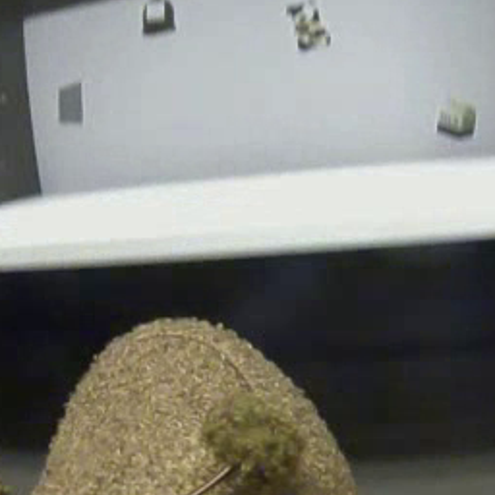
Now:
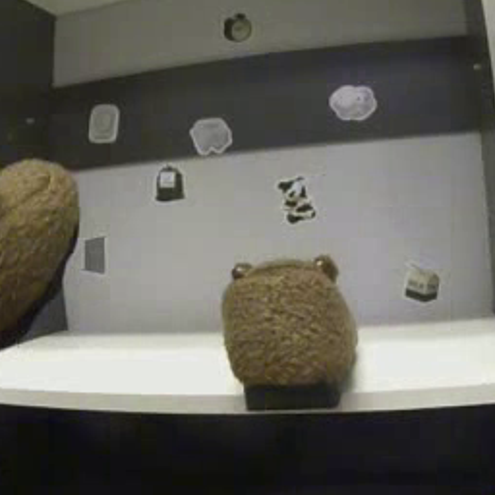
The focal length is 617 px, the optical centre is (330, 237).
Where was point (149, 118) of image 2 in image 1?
out of view
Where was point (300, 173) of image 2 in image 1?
out of view
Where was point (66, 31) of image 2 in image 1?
out of view
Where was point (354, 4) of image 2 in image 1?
out of view
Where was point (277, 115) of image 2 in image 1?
out of view
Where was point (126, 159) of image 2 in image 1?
out of view
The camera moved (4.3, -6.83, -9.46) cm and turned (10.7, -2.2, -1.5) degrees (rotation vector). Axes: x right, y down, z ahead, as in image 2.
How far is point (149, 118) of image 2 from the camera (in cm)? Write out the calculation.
Same point in image 1: out of view, so can't triangulate
Estimated depth ≈ 69.8 cm
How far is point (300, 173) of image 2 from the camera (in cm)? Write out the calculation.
Same point in image 1: out of view, so can't triangulate
Estimated depth ≈ 68.5 cm
